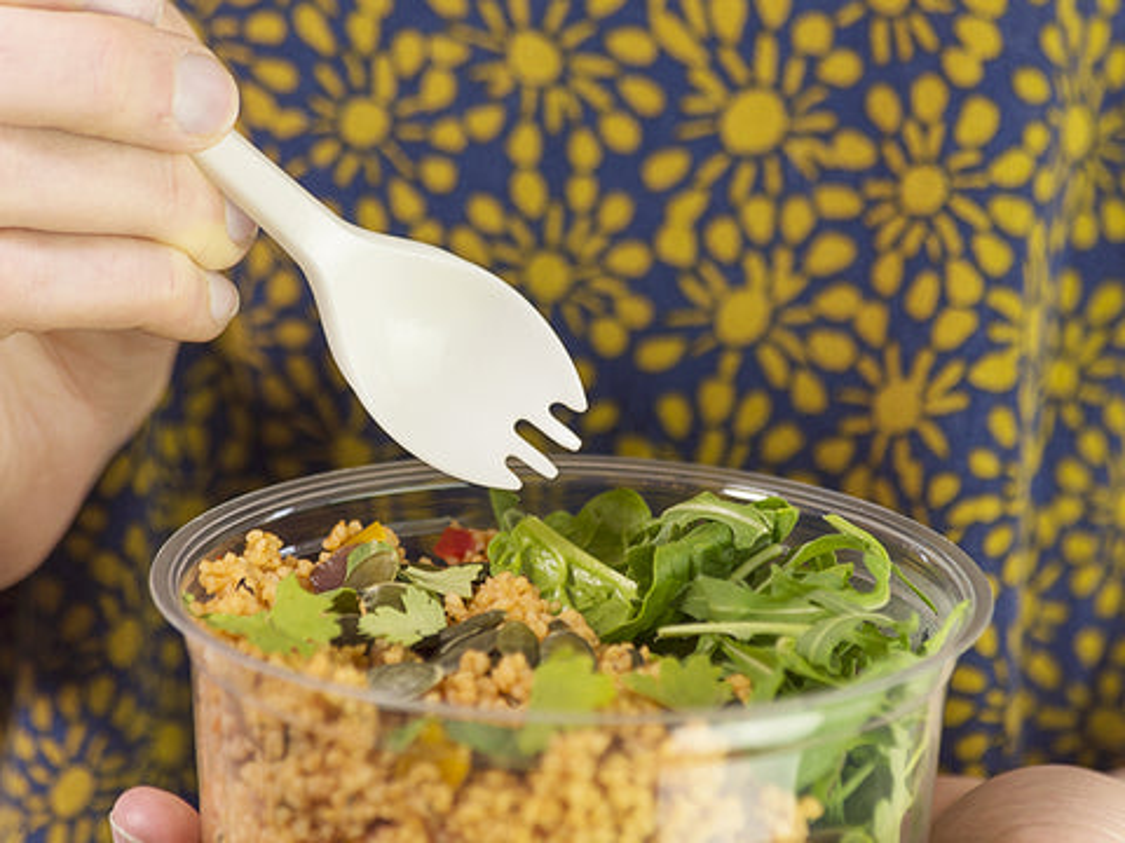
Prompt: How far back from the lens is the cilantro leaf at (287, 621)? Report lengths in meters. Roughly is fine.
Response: Maybe 0.29 m.

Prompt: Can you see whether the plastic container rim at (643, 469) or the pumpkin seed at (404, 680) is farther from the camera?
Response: The plastic container rim lies farther out.

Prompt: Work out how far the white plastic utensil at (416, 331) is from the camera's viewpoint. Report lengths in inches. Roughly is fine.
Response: Maybe 13 in.

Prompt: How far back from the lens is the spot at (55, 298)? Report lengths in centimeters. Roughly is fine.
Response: 32 cm or so.

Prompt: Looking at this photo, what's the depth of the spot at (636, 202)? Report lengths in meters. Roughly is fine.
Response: Maybe 0.40 m.

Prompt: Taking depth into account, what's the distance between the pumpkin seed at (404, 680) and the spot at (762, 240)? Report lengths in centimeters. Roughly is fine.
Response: Around 15 cm, point to point.

